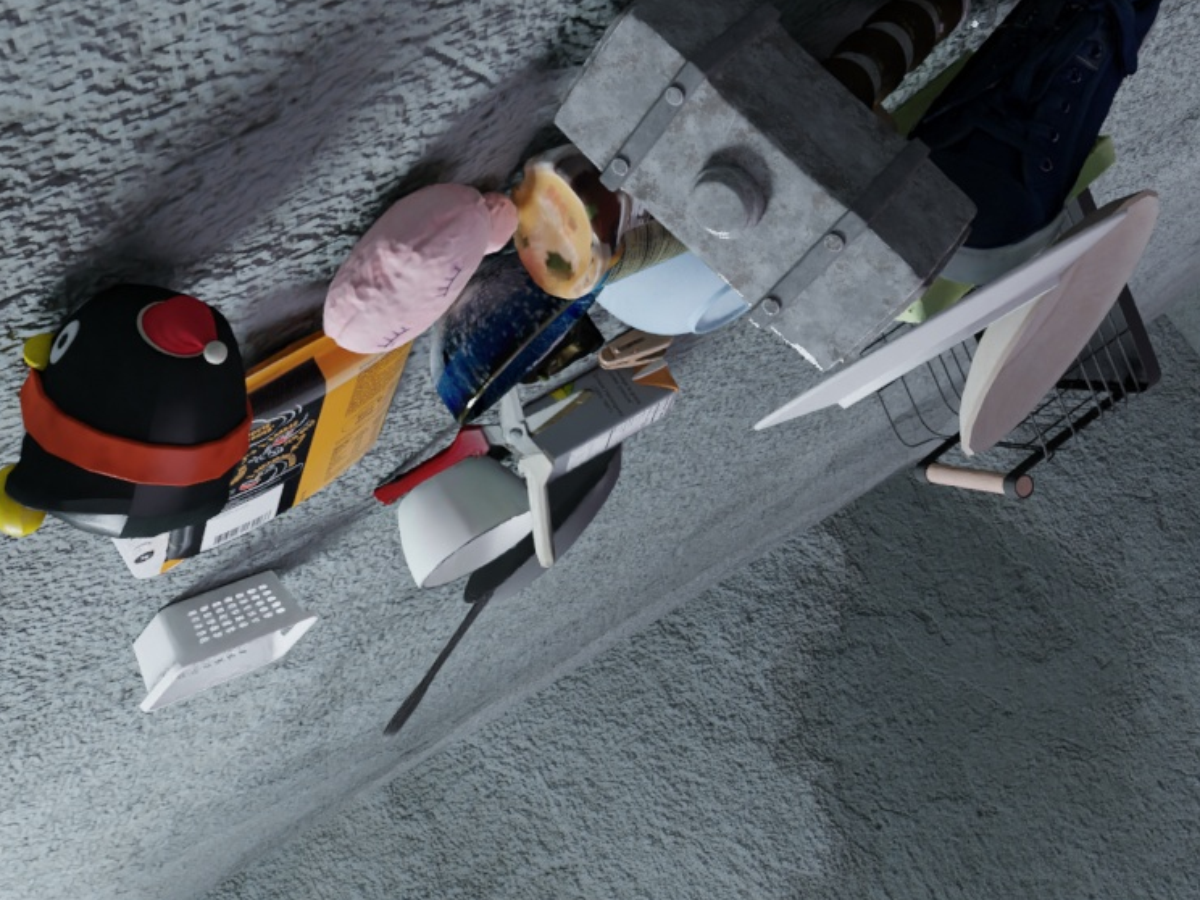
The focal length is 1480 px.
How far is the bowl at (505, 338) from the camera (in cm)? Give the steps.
Edge pixels: (446, 410), (600, 290)
True size ≈ 10.7 cm
Size in the image = √((600 - 446)² + (410 - 290)²) = 195 px
Depth = focal length × true size / size in the image = 1480 × 10.7 / 195 = 81.2 cm
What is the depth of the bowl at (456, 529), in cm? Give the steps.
Edge pixels: (402, 553), (525, 484)
True size ≈ 11.2 cm
Size in the image = √((525 - 402)² + (553 - 484)²) = 141 px
Depth = focal length × true size / size in the image = 1480 × 11.2 / 141 = 117.6 cm
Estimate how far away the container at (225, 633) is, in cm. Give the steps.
Edge pixels: (142, 681), (312, 612)
True size ≈ 13.6 cm
Size in the image = √((312 - 142)² + (681 - 612)²) = 183 px
Depth = focal length × true size / size in the image = 1480 × 13.6 / 183 = 110.0 cm
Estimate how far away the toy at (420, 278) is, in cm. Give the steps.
Edge pixels: (478, 190), (338, 346)
True size ≈ 10.3 cm
Size in the image = √((478 - 338)² + (346 - 190)²) = 210 px
Depth = focal length × true size / size in the image = 1480 × 10.3 / 210 = 72.6 cm
